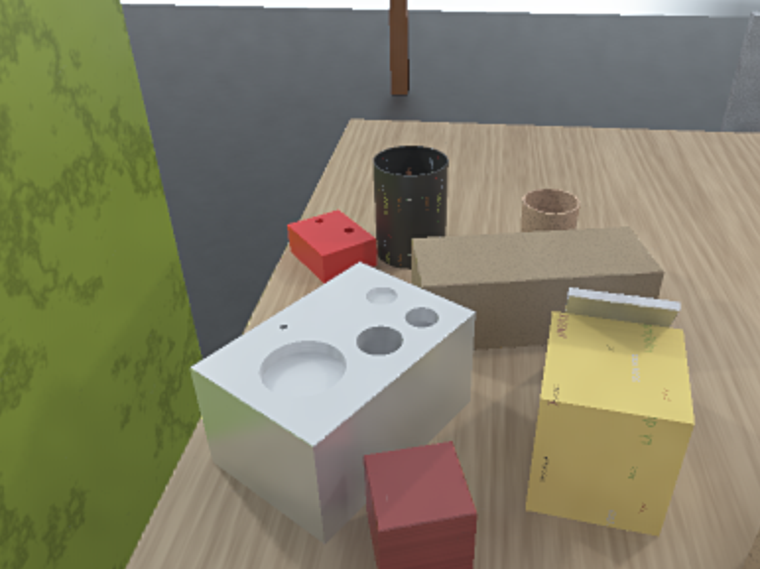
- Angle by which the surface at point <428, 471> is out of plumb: 90°
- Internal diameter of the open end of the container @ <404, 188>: 0.06 meters
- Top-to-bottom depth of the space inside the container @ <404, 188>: 0.09 meters
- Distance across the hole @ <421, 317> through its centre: 0.02 meters
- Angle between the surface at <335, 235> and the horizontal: 1°
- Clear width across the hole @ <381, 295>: 0.02 meters
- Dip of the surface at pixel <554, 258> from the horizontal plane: 0°
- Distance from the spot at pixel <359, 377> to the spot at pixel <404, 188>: 0.23 meters
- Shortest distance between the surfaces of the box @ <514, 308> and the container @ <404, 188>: 0.05 meters
